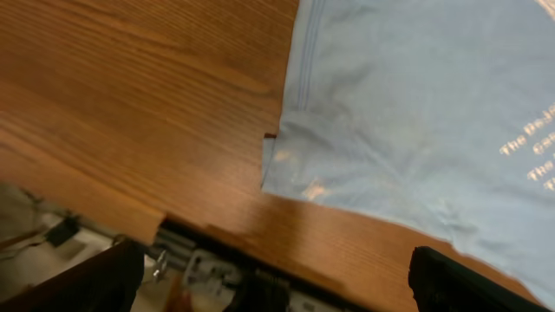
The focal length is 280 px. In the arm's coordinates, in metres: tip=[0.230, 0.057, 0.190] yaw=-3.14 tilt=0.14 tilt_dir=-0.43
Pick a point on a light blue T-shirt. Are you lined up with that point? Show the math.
Light blue T-shirt: at (413, 146)
Where the gripper would land: (304, 114)
Error right in the picture ≈ 0.107 m
Error up in the picture ≈ -0.026 m
Picture right, in the arm's axes = (cos(yaw), sin(yaw)) = (cos(-3.14), sin(-3.14)) = (-1.000, -0.002)
Picture up, in the arm's axes = (-sin(yaw), cos(yaw)) = (0.002, -1.000)
Move = error right × picture right + error up × picture up = 0.107 × (-1.000, -0.002) + (-0.026) × (0.002, -1.000) = (-0.107, 0.026) m
Target = tip + move = (0.230, 0.057) + (-0.107, 0.026) = (0.123, 0.083) m
Length of the move = √((-0.107)² + 0.026²) = 0.110 m
Lined up (within 0.02 m)? 0.110 ≥ 0.02, so no
